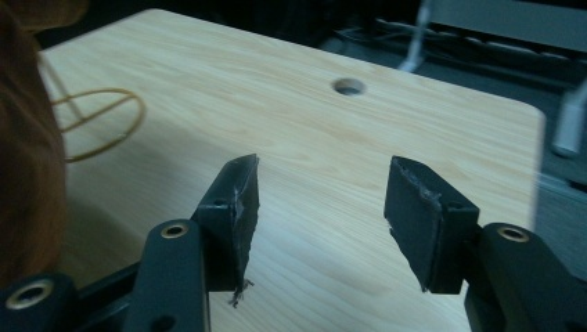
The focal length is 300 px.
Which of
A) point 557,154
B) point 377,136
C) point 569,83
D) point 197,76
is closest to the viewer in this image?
point 377,136

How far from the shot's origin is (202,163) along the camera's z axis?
1.157 feet

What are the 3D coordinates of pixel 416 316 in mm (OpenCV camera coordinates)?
(96, 118, 233)

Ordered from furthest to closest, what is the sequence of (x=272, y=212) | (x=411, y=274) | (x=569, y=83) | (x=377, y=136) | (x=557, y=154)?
(x=569, y=83), (x=557, y=154), (x=377, y=136), (x=272, y=212), (x=411, y=274)

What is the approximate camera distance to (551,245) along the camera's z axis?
953 mm

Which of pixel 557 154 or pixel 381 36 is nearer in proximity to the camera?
pixel 557 154

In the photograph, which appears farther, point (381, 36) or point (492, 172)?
point (381, 36)

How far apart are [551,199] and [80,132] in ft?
4.582

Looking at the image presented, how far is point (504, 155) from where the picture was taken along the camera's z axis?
0.352 metres

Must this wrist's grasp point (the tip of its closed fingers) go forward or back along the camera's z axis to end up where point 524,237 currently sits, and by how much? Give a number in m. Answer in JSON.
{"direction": "back", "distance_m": 0.047}

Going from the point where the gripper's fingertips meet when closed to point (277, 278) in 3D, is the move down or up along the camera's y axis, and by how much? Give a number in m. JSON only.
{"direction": "down", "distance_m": 0.090}

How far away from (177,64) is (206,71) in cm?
6.3

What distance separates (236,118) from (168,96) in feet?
0.413

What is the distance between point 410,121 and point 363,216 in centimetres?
17.4

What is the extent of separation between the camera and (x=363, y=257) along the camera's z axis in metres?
0.268

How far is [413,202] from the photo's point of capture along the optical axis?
84 mm

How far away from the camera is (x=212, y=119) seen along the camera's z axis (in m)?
0.412

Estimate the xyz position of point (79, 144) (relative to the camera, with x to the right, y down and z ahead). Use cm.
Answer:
(-27.2, -2.7, 38.1)

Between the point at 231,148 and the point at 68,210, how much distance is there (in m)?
0.182

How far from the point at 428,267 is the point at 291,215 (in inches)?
9.03

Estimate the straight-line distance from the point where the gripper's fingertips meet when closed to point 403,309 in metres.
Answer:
0.182

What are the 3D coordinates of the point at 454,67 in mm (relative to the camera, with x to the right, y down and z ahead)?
(933, -569, 1725)

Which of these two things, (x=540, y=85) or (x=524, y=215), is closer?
(x=524, y=215)

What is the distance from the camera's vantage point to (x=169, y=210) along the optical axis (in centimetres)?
30.6

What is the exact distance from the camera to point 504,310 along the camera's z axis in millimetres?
54

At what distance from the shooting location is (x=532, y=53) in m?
1.697

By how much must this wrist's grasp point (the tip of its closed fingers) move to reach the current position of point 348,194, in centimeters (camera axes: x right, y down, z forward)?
(4.9, 2.4, 20.5)
